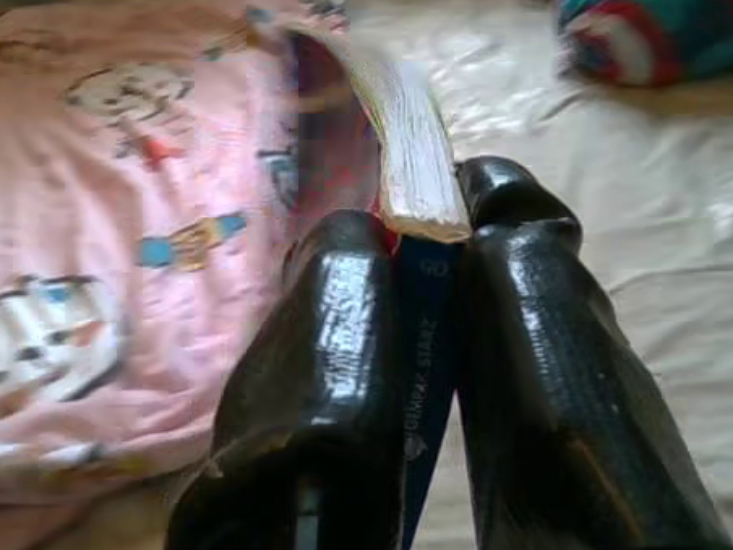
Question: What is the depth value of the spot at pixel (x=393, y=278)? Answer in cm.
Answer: 7

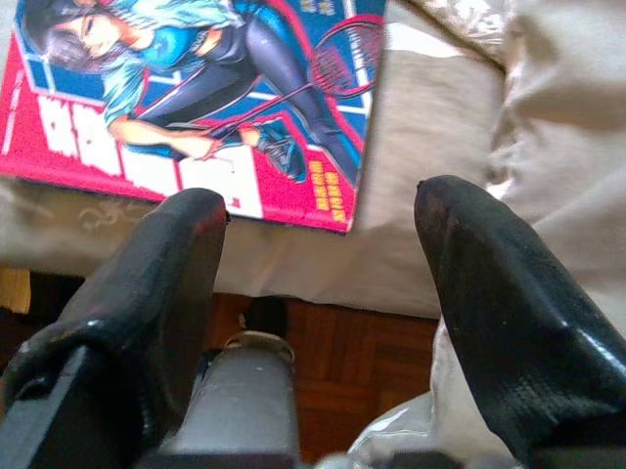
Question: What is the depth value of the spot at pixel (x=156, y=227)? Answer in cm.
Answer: 7

